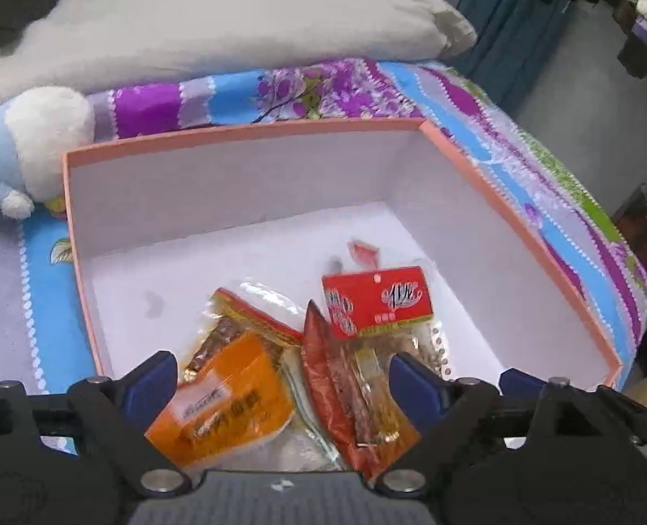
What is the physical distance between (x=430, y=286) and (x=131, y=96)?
0.373m

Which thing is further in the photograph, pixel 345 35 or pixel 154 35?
pixel 345 35

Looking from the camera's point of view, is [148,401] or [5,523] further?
[148,401]

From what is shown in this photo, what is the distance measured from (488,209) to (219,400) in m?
0.279

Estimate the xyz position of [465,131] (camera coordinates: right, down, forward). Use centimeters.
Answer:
(25.5, -23.1, 67.3)

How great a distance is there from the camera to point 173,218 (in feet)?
1.068

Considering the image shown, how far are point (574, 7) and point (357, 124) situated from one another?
7.080 feet

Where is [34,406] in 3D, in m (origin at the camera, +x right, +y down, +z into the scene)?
(-0.067, 0.034, 0.074)

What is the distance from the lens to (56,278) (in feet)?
0.931

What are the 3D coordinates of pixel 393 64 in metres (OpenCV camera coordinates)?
(0.146, -0.391, 0.741)

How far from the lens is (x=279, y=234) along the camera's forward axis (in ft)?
1.276

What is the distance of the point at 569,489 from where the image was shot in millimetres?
52

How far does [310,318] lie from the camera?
1.025 ft

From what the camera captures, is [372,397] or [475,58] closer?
[372,397]

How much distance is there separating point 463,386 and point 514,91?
244.4 cm

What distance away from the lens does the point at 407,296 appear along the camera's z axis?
317 mm

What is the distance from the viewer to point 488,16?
1913 mm

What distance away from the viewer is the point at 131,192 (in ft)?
0.919

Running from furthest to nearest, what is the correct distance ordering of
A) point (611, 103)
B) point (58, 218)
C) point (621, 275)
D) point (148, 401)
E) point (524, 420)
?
point (611, 103), point (621, 275), point (58, 218), point (148, 401), point (524, 420)

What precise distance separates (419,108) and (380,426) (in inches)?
21.96

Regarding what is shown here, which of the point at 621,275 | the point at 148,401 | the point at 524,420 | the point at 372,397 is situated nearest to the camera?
the point at 524,420

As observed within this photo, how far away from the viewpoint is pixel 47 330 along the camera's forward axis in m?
0.257

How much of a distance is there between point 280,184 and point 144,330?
17.1cm
